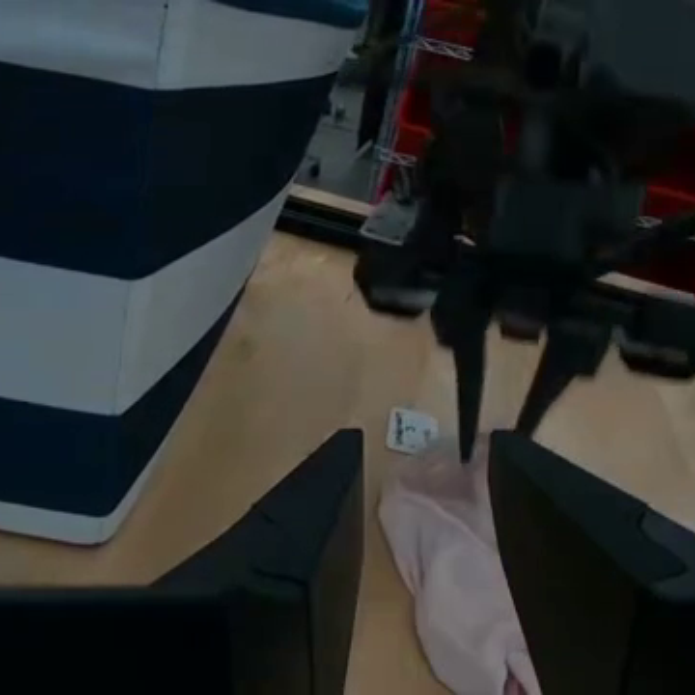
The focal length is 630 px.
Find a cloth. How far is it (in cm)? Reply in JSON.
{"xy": [456, 562], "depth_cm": 34.4}
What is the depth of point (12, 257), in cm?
20.7
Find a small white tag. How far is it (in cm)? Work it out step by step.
Location: (412, 429)
Edges: (387, 430), (437, 430)
Size in the image = 437 − 387 = 50 px
Real size ≈ 3.7 cm
Depth = focal length × real size ÷ size in the image = 630 × 3.7 ÷ 50 = 46.6 cm
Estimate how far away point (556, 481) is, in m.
0.084
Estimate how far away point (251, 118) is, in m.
0.239
